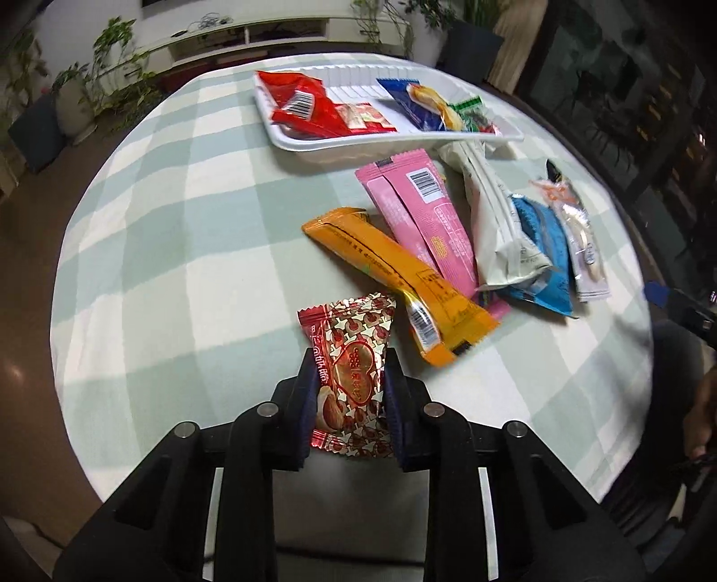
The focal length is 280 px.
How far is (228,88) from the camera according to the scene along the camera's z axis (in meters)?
0.317

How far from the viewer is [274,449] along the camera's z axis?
0.211 feet

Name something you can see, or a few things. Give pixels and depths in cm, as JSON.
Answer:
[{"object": "checked counter", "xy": [179, 269], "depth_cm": 16.7}, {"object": "red-and-gold candy packet", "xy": [348, 358], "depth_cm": 12.1}, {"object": "blue-and-yellow packet", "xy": [421, 108], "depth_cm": 27.0}, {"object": "white tray", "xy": [314, 143], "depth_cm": 19.6}]

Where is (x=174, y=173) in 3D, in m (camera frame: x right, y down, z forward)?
(-0.170, -0.110, 0.211)

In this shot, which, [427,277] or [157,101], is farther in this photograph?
[157,101]

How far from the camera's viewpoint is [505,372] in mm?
159

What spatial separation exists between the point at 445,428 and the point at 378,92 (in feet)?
1.400

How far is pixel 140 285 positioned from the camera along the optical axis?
0.157 meters

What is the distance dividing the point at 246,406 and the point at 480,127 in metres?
0.385

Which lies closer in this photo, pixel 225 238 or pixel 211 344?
pixel 211 344

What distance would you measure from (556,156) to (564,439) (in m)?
0.437

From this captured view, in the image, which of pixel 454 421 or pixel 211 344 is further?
pixel 211 344

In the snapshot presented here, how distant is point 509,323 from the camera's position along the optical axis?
17.6 centimetres

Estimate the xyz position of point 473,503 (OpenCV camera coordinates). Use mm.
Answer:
(26, 46, 41)

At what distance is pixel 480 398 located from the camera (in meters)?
0.149

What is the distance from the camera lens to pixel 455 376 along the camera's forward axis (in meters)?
0.155

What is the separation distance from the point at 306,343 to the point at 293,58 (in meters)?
0.553

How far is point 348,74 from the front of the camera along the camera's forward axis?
0.323 metres
